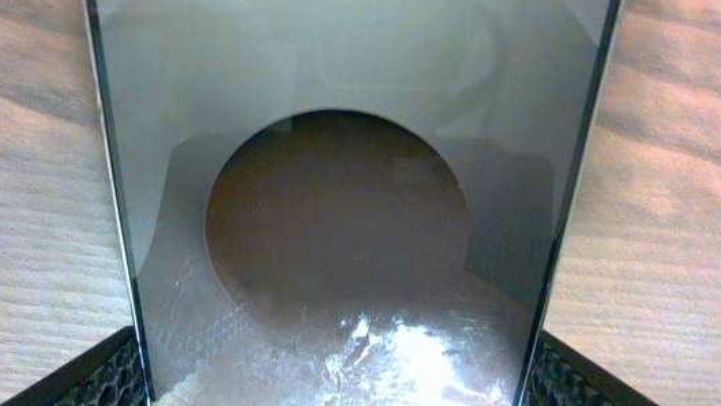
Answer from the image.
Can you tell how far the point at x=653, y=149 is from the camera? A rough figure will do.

111mm

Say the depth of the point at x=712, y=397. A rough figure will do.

146mm

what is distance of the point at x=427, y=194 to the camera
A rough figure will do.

86mm

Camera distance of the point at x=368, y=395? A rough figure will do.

99mm

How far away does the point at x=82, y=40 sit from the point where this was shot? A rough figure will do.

85mm

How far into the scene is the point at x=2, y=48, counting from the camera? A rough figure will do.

83mm

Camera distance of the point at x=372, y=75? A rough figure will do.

80mm

